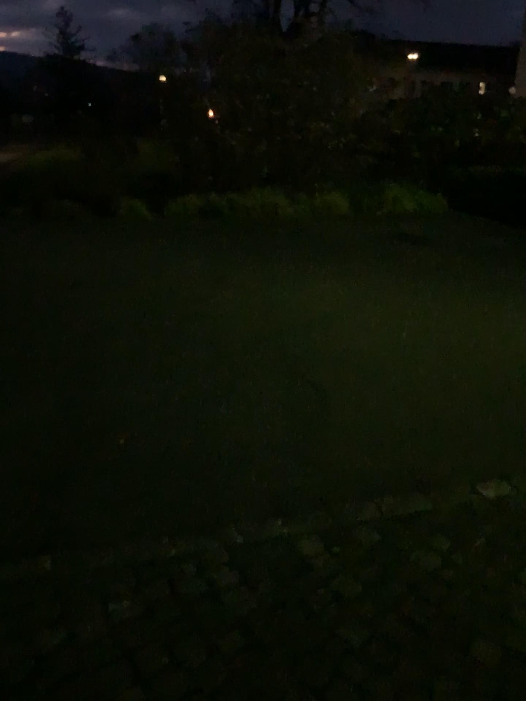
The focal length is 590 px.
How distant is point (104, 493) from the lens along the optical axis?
2301mm

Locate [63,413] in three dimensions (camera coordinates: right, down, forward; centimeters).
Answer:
(-97, 34, 287)

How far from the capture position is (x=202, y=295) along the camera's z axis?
471 cm

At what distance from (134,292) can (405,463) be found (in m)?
2.91

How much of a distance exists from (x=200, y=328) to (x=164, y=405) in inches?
43.2

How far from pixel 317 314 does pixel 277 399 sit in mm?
1366

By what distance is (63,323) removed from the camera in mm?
4062

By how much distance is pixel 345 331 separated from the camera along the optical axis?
3998mm

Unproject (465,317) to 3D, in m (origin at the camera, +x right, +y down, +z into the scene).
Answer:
(1.51, -0.19, 4.34)

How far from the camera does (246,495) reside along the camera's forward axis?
232 centimetres

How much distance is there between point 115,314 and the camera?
4.24 m

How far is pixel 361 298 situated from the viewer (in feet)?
15.3

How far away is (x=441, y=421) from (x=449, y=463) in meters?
0.37

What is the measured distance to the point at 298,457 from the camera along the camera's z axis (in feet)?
8.44

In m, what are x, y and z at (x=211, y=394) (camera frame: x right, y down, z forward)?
(-0.27, 0.27, 3.11)

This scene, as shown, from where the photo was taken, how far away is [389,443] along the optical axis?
8.81 feet
